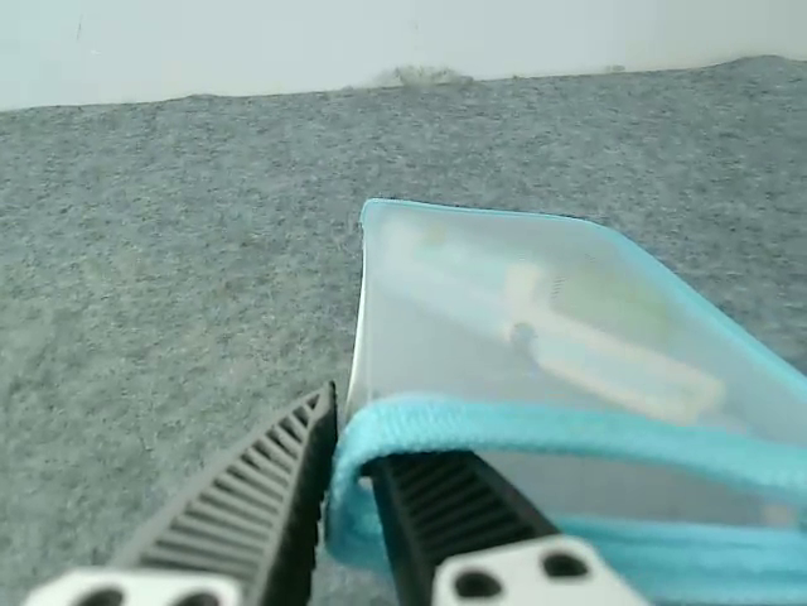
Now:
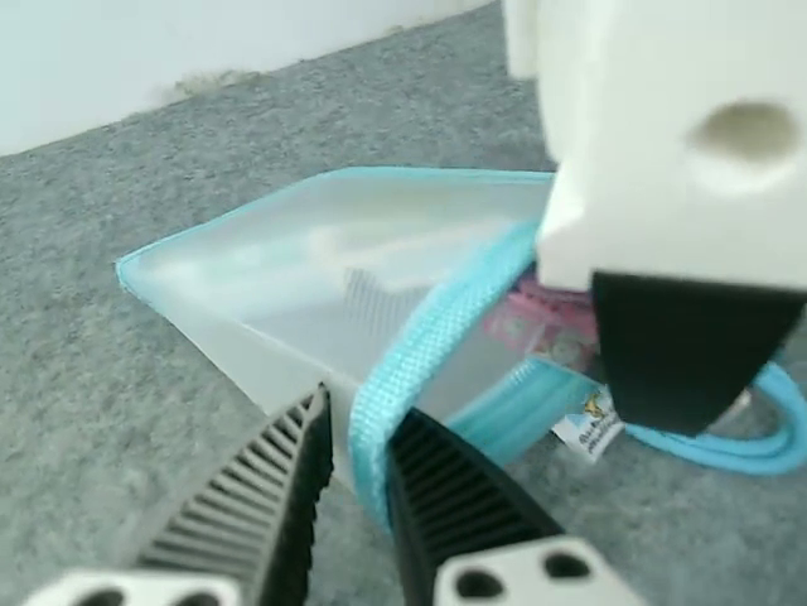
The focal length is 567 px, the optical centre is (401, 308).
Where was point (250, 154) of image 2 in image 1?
[451, 154]
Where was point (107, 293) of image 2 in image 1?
[297, 248]
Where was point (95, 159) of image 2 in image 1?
[306, 121]
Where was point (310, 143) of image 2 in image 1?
[513, 159]
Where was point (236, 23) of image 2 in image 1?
[467, 27]
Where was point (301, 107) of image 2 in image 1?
[508, 123]
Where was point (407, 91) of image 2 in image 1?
[620, 134]
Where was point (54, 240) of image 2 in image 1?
[260, 185]
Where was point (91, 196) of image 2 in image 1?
[298, 154]
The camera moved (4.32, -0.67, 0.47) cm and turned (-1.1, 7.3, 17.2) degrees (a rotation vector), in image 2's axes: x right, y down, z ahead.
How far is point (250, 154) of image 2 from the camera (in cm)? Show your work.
In image 1: (451, 154)
Lens distortion: small
Without the rotation = (451, 154) rotated by (1.1, -7.3, -17.2) degrees = (330, 145)
Shift in x = 330 − 250 = 80 px
Pixels from centre = 330 − 401 = -71 px
Depth = (focal length × move right − pixels from centre × move ahead) / shift = (567 × 4.32 − (-71) × 0.47) / 80 = (2449.44 − (-33.37)) / 80 = 2482.81 / 80 = 31.0 cm
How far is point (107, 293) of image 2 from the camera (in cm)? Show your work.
In image 1: (297, 248)
Lens distortion: small
Without the rotation = (297, 248) rotated by (1.1, -7.3, -17.2) degrees = (206, 281)
Shift in x = 206 − 107 = 99 px
Pixels from centre = 206 − 401 = -195 px
Depth = (focal length × move right − pixels from centre × move ahead) / shift = (567 × 4.32 − (-195) × 0.47) / 99 = (2449.44 − (-91.65)) / 99 = 2541.09 / 99 = 25.7 cm
